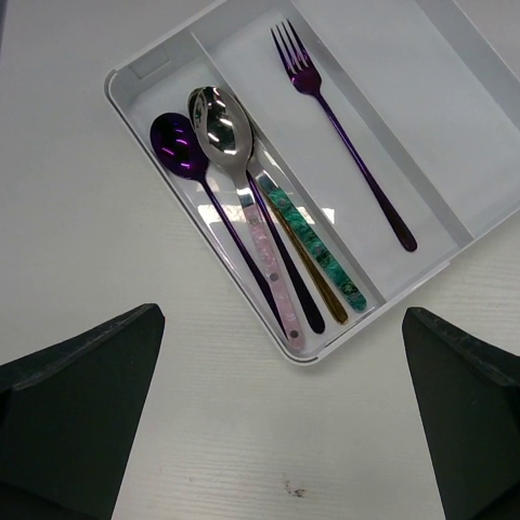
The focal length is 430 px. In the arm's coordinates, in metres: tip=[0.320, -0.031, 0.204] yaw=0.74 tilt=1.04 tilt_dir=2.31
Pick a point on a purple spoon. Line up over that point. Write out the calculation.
Purple spoon: pixel (178, 151)
Going straight down, the gripper lands at: (289, 324)
Offset right in the image ~ -0.089 m
Offset up in the image ~ 0.133 m
Image right, in the arm's axes = (cos(yaw), sin(yaw)) = (cos(0.74), sin(0.74)) = (0.738, 0.674)
Image up, in the arm's axes = (-sin(yaw), cos(yaw)) = (-0.674, 0.738)
Move = offset right * image right + offset up * image up = -0.089 * (0.738, 0.674) + 0.133 * (-0.674, 0.738) = (-0.155, 0.038) m
Goal = tip + move = (0.320, -0.031) + (-0.155, 0.038) = (0.165, 0.007) m
Length of the move = sqrt((-0.155)**2 + 0.038**2) = 0.160 m
Lined up before moving (within 0.02 m)? 0.160 >= 0.02, so no
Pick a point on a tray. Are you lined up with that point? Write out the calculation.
Tray: pixel (457, 143)
Going straight down, the gripper lands at: (289, 324)
Offset right in the image ~ 0.136 m
Offset up in the image ~ 0.149 m
Image right, in the arm's axes = (cos(yaw), sin(yaw)) = (cos(0.74), sin(0.74)) = (0.738, 0.674)
Image up, in the arm's axes = (-sin(yaw), cos(yaw)) = (-0.674, 0.738)
Move = offset right * image right + offset up * image up = 0.136 * (0.738, 0.674) + 0.149 * (-0.674, 0.738) = (0.000, 0.202) m
Goal = tip + move = (0.320, -0.031) + (0.000, 0.202) = (0.320, 0.171) m
Length of the move = sqrt(0.000**2 + 0.202**2) = 0.202 m
Lined up (within 0.02 m)? 0.202 >= 0.02, so no
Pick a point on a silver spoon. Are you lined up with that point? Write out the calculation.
Silver spoon: pixel (219, 118)
Going straight down, the gripper lands at: (289, 324)
Offset right in the image ~ -0.055 m
Offset up in the image ~ 0.155 m
Image right, in the arm's axes = (cos(yaw), sin(yaw)) = (cos(0.74), sin(0.74)) = (0.738, 0.674)
Image up, in the arm's axes = (-sin(yaw), cos(yaw)) = (-0.674, 0.738)
Move = offset right * image right + offset up * image up = -0.055 * (0.738, 0.674) + 0.155 * (-0.674, 0.738) = (-0.145, 0.077) m
Goal = tip + move = (0.320, -0.031) + (-0.145, 0.077) = (0.175, 0.046) m
Length of the move = sqrt((-0.145)**2 + 0.077**2) = 0.164 m
Lined up (within 0.02 m)? 0.164 >= 0.02, so no
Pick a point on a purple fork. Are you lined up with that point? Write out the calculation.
Purple fork: pixel (306, 78)
Going straight down, the gripper lands at: (289, 324)
Offset right in the image ~ 0.011 m
Offset up in the image ~ 0.202 m
Image right, in the arm's axes = (cos(yaw), sin(yaw)) = (cos(0.74), sin(0.74)) = (0.738, 0.674)
Image up, in the arm's axes = (-sin(yaw), cos(yaw)) = (-0.674, 0.738)
Move = offset right * image right + offset up * image up = 0.011 * (0.738, 0.674) + 0.202 * (-0.674, 0.738) = (-0.128, 0.156) m
Goal = tip + move = (0.320, -0.031) + (-0.128, 0.156) = (0.192, 0.125) m
Length of the move = sqrt((-0.128)**2 + 0.156**2) = 0.202 m
Lined up (within 0.02 m)? 0.202 >= 0.02, so no
